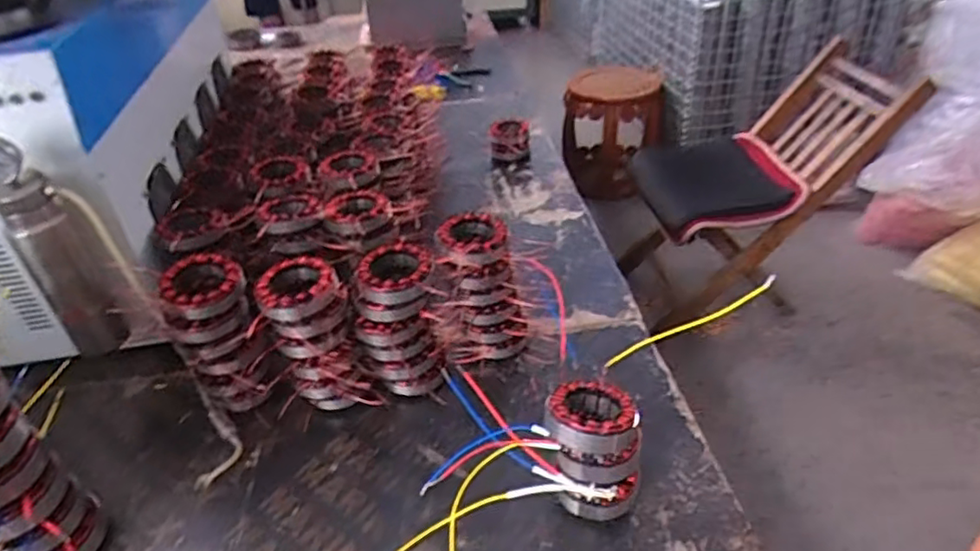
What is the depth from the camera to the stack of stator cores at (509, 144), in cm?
132.3
